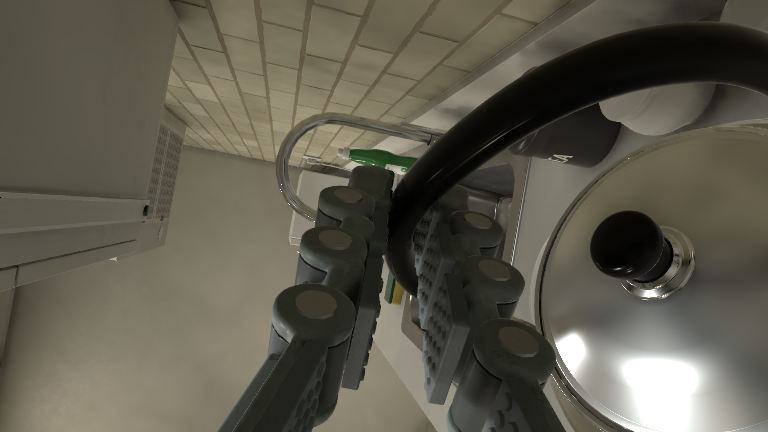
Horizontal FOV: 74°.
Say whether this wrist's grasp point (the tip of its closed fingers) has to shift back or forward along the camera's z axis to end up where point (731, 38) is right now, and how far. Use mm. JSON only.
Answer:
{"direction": "back", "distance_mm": 49}

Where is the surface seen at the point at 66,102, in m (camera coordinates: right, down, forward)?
(-0.278, -0.099, 0.449)

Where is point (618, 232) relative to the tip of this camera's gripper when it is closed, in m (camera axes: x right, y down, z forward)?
(0.065, 0.000, 0.004)

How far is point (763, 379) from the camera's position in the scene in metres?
0.136

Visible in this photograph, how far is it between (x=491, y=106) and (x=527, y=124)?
0.035 ft

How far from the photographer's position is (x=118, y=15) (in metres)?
0.532

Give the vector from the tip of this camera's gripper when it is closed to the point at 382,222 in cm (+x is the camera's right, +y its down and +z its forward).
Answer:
(-0.6, -0.3, -2.2)

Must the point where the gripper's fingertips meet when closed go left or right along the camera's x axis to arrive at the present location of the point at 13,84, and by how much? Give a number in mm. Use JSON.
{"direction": "left", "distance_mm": 267}

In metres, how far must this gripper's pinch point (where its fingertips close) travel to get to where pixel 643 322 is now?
0.082

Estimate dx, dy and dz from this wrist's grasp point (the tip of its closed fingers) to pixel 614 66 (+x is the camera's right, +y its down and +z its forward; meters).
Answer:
(0.041, -0.035, -0.046)

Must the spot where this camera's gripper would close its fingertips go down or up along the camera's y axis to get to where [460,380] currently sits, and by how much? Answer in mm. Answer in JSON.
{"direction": "down", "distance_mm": 28}

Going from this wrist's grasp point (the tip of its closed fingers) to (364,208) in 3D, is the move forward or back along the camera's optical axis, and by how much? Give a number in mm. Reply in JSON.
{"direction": "back", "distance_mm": 19}

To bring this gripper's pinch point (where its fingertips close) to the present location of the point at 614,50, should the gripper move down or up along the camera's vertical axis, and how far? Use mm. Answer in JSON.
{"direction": "up", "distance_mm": 38}

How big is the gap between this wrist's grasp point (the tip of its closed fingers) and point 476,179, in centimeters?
95.1

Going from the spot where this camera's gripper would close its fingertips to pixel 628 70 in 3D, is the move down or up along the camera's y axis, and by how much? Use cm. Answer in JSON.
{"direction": "up", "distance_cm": 3.4}

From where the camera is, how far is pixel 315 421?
0.315 feet

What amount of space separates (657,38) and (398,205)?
0.237 feet

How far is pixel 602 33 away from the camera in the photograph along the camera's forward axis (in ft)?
1.748

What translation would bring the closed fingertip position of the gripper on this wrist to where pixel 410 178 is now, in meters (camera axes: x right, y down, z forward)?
(0.001, -0.015, -0.011)
